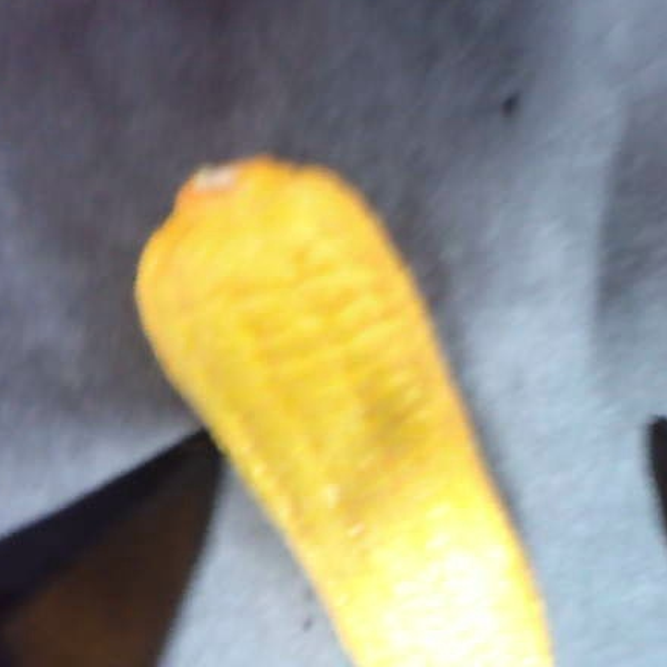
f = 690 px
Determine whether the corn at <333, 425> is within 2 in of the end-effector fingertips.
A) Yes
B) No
A

